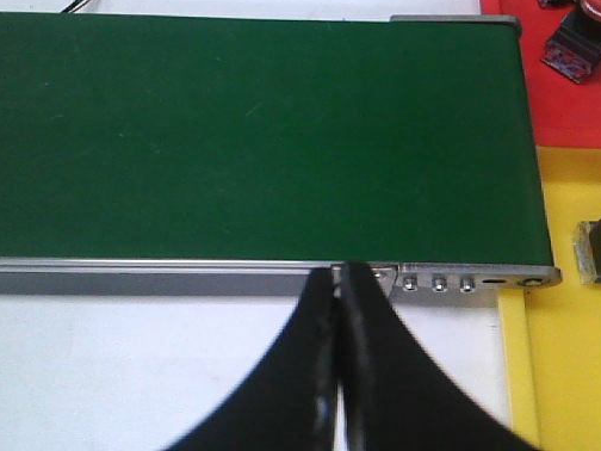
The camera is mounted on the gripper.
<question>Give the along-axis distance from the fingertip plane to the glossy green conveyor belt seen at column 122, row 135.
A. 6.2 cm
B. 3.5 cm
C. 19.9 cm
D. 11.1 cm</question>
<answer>C.</answer>
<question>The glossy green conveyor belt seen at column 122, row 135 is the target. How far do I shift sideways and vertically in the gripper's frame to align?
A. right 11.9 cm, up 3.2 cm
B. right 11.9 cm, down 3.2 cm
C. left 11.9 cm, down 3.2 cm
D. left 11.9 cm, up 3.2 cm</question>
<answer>C.</answer>
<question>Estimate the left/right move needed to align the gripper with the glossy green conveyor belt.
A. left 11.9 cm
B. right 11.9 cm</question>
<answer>A.</answer>
